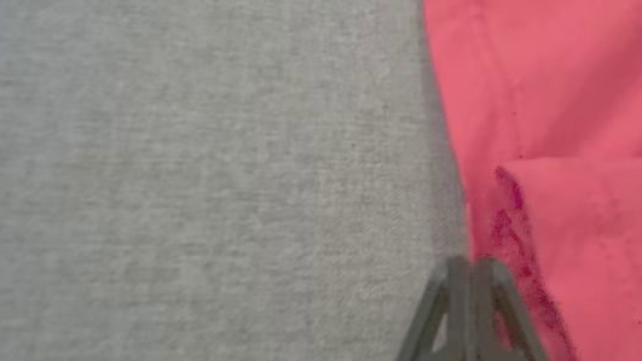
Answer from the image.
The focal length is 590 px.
1. Judge whether the hem located at (555, 269) lies more than 4 centimetres away from the camera.
(1) No (2) Yes
(2)
2. Give me the range from the camera to point (594, 109).
(1) 6.2 centimetres (2) 9.4 centimetres (3) 14.1 centimetres (4) 4.2 centimetres
(3)
3. What is the distance between the camera and point (548, 170)?
(1) 11.1 centimetres (2) 18.3 centimetres (3) 6.7 centimetres
(1)
